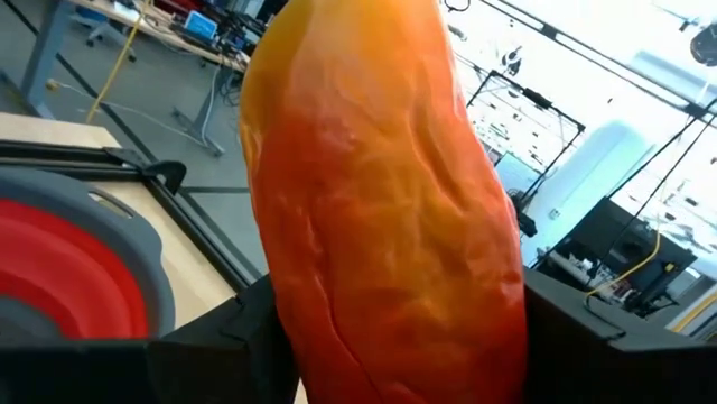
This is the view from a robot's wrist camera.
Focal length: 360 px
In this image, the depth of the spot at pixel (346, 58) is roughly 0.07 meters.
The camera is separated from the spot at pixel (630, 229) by 2.32 meters.
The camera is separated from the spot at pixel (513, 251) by 0.07 meters.
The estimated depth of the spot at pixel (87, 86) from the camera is 2.61 meters.
